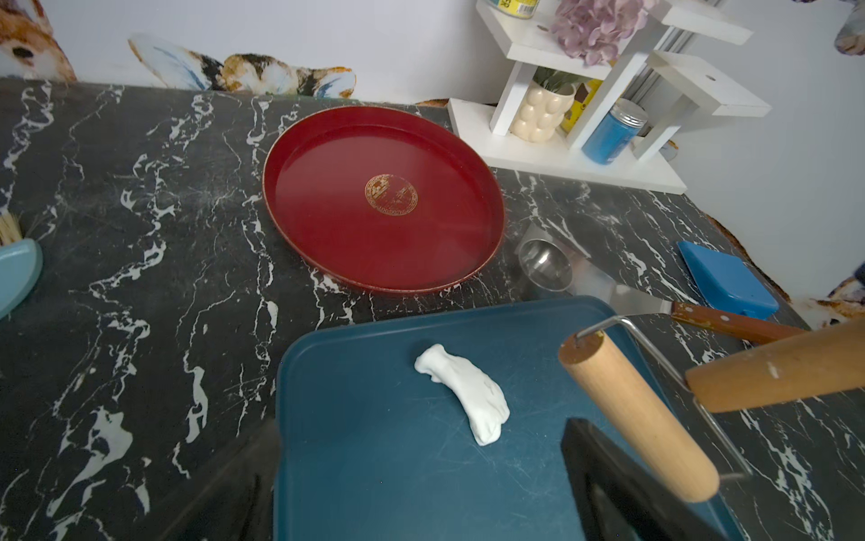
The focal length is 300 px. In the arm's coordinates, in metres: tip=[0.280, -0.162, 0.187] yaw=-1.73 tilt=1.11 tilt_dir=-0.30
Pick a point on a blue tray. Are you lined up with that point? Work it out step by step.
Blue tray: at (385, 468)
Spot straight below the gripper: (363, 470)
Offset right in the image ~ 0.018 m
Offset up in the image ~ 0.002 m
Image right, in the arm's axes = (cos(yaw), sin(yaw)) = (cos(-1.73), sin(-1.73)) = (-0.159, -0.987)
Image up, in the arm's axes = (-sin(yaw), cos(yaw)) = (0.987, -0.159)
Move = offset right * image right + offset up * image up = 0.018 * (-0.159, -0.987) + 0.002 * (0.987, -0.159) = (-0.001, -0.018) m
Goal = tip + move = (0.280, -0.162) + (-0.001, -0.018) = (0.279, -0.180) m
Distance to move = sqrt((-0.001)**2 + (-0.018)**2) = 0.018 m
Lined up (within 0.02 m)? 0.018 < 0.02, so yes
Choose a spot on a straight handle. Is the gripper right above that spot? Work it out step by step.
Straight handle: at (746, 327)
Spot straight below the gripper: (363, 470)
Offset right in the image ~ 0.373 m
Offset up in the image ~ 0.117 m
Image right, in the arm's axes = (cos(yaw), sin(yaw)) = (cos(-1.73), sin(-1.73)) = (-0.159, -0.987)
Image up, in the arm's axes = (-sin(yaw), cos(yaw)) = (0.987, -0.159)
Move = offset right * image right + offset up * image up = 0.373 * (-0.159, -0.987) + 0.117 * (0.987, -0.159) = (0.056, -0.387) m
Goal = tip + move = (0.280, -0.162) + (0.056, -0.387) = (0.336, -0.549) m
Distance to move = sqrt(0.056**2 + (-0.387)**2) = 0.391 m
Lined up (within 0.02 m)? 0.391 >= 0.02, so no
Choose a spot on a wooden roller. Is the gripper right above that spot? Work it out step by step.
Wooden roller: at (593, 359)
Spot straight below the gripper: (363, 470)
Offset right in the image ~ 0.089 m
Offset up in the image ~ 0.036 m
Image right, in the arm's axes = (cos(yaw), sin(yaw)) = (cos(-1.73), sin(-1.73)) = (-0.159, -0.987)
Image up, in the arm's axes = (-sin(yaw), cos(yaw)) = (0.987, -0.159)
Move = offset right * image right + offset up * image up = 0.089 * (-0.159, -0.987) + 0.036 * (0.987, -0.159) = (0.021, -0.094) m
Goal = tip + move = (0.280, -0.162) + (0.021, -0.094) = (0.301, -0.256) m
Distance to move = sqrt(0.021**2 + (-0.094)**2) = 0.096 m
Lined up (within 0.02 m)? 0.096 >= 0.02, so no
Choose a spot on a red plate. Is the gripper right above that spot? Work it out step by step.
Red plate: at (383, 196)
Spot straight below the gripper: (363, 470)
Offset right in the image ~ -0.006 m (as if seen from straight overhead; perspective puts the point's pixel right of the landing spot)
Offset up in the image ~ 0.285 m
Image right, in the arm's axes = (cos(yaw), sin(yaw)) = (cos(-1.73), sin(-1.73)) = (-0.159, -0.987)
Image up, in the arm's axes = (-sin(yaw), cos(yaw)) = (0.987, -0.159)
Move = offset right * image right + offset up * image up = -0.006 * (-0.159, -0.987) + 0.285 * (0.987, -0.159) = (0.282, -0.039) m
Goal = tip + move = (0.280, -0.162) + (0.282, -0.039) = (0.562, -0.201) m
Distance to move = sqrt(0.282**2 + (-0.039)**2) = 0.285 m
Lined up (within 0.02 m)? 0.285 >= 0.02, so no
